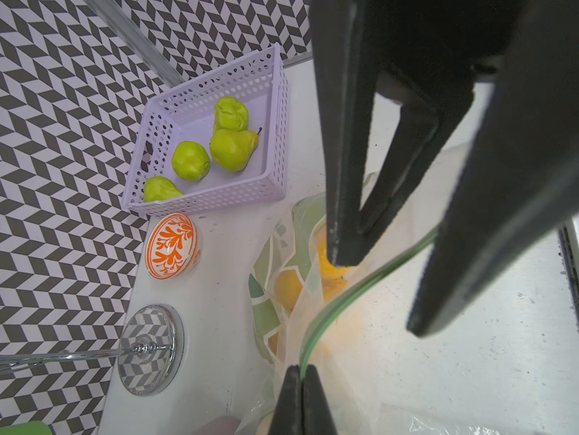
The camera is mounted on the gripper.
Depth reading at point [3, 315]?
1. 56.9 centimetres
2. 35.8 centimetres
3. 90.4 centimetres
4. 143.7 centimetres
2

Need depth of point [172, 205] from the camera.
1. 26.8 centimetres
2. 45.4 centimetres
2

Estimate how far point [288, 39] lies from point [172, 205] in the physical scene.
1. 18.9 centimetres
2. 12.7 centimetres
3. 41.3 centimetres
4. 27.9 centimetres
3

Estimate the true distance between point [3, 315] and point [63, 83].
1. 21.3 centimetres
2. 37.4 centimetres
3. 65.6 centimetres
4. 115.0 centimetres
2

Checking: how far is point [457, 416] from my camera right now?
1. 14.2 centimetres
2. 24.9 centimetres
2

Which one is more distant from the lens: point [82, 19] or point [452, 315]?
1. point [452, 315]
2. point [82, 19]
2

I'd like to know how much farther point [288, 39] is than point [63, 83] from where the camera is.
1. 9.9 centimetres
2. 5.6 centimetres
1

